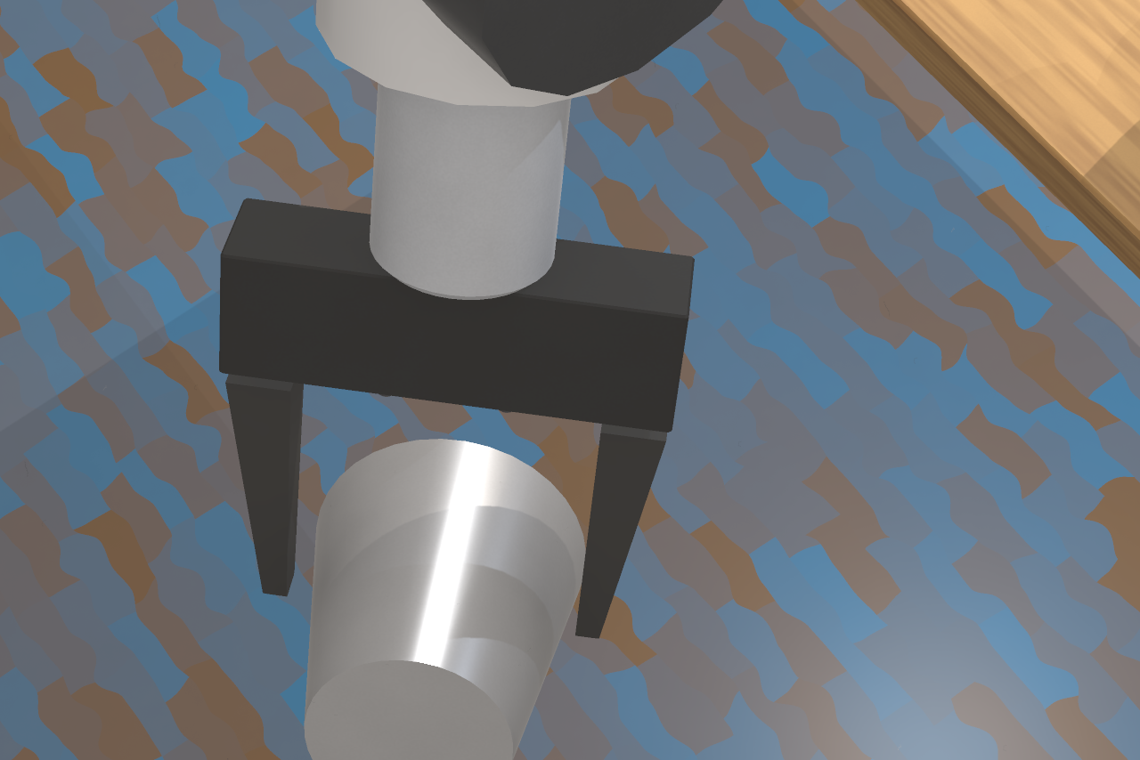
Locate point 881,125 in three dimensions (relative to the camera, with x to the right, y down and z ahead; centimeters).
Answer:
(26.9, -22.0, 204.3)

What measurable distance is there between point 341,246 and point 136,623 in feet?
4.246

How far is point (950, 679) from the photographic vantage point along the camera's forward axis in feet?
5.911

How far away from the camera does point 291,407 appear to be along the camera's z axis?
0.672 m

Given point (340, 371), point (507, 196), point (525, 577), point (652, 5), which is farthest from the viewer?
point (525, 577)

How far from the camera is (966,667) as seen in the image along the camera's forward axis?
1805 millimetres

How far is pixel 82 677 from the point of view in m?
1.869

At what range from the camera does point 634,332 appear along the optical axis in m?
0.638

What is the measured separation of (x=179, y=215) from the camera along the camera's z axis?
6.782ft

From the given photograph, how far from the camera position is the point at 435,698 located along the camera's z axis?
0.680 metres

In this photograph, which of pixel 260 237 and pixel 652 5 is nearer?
pixel 652 5

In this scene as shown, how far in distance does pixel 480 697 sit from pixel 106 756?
1222 mm

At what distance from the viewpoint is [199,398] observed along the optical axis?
6.493 ft

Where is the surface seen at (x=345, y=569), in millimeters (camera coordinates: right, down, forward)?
(-68, 57, 712)

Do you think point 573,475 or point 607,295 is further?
point 573,475

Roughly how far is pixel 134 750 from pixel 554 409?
126.0 centimetres

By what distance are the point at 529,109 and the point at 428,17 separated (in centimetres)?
4.5
